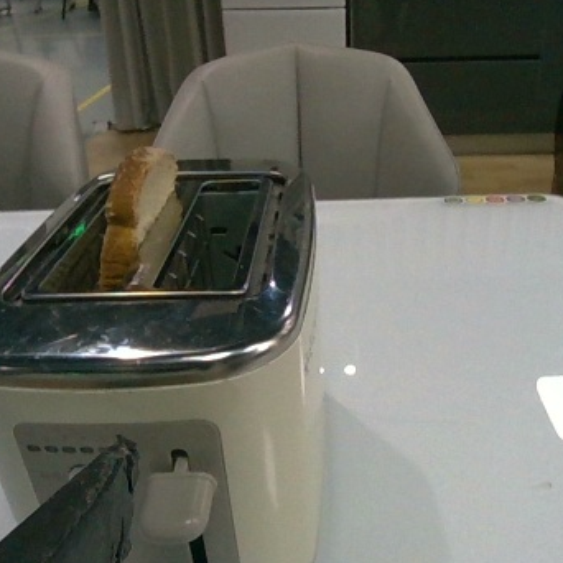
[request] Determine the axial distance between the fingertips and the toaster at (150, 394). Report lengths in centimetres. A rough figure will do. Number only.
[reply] 12
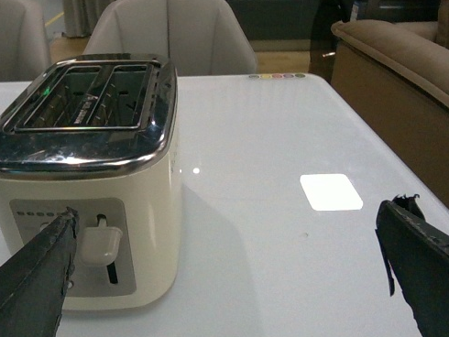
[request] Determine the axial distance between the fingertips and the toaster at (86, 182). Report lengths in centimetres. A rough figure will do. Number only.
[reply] 12
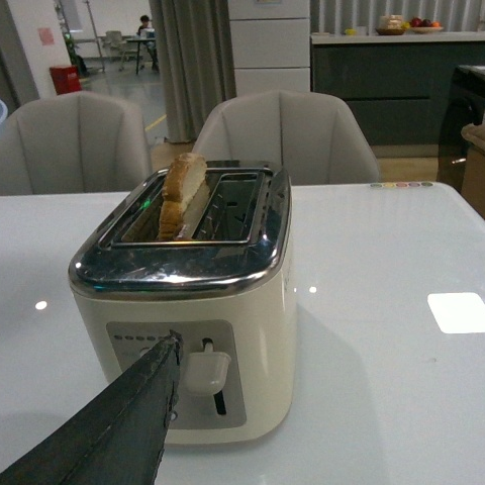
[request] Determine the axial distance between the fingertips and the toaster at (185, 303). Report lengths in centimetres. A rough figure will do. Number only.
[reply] 12
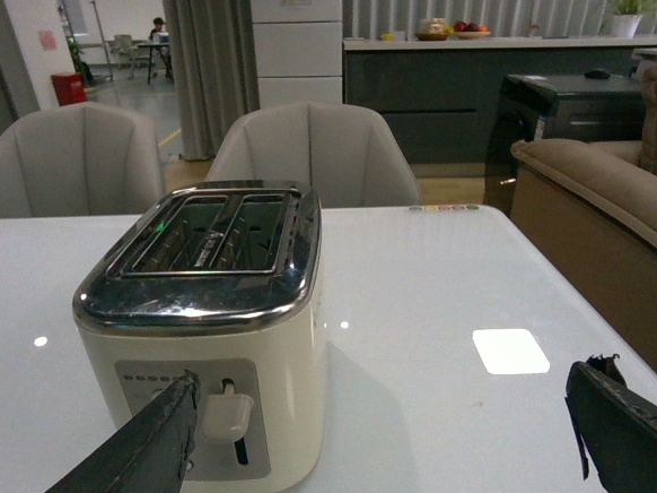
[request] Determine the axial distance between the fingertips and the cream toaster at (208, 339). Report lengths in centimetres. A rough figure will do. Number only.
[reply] 12
